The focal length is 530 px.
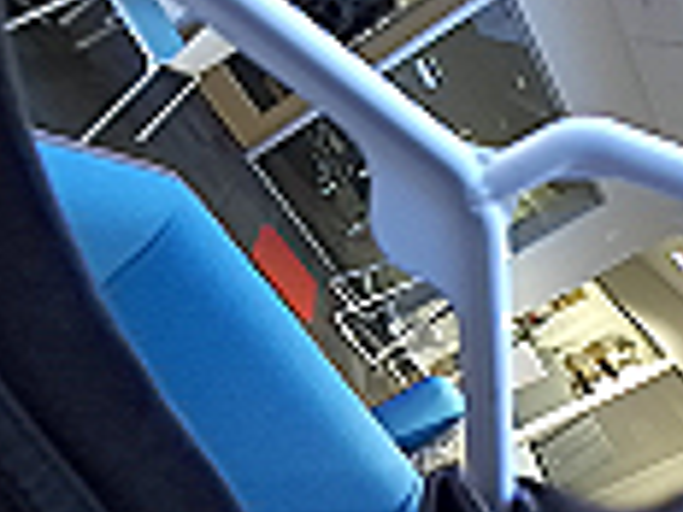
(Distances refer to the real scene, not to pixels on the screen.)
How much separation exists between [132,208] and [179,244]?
4.43 inches

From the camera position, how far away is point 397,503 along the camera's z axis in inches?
41.44

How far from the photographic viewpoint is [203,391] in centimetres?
96.6

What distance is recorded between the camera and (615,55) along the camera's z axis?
371.7 centimetres

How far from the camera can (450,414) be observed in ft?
5.826

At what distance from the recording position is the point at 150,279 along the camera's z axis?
0.898m

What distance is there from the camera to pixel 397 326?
4.004 m

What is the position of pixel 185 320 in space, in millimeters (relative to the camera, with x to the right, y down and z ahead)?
(-266, 112, 924)

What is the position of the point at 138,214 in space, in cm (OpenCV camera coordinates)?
(-30.2, -6.1, 81.3)

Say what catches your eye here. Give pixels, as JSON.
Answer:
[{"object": "white hanger", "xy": [479, 197]}]

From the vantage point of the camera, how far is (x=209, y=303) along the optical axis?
36.16 inches

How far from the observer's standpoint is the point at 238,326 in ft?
3.074
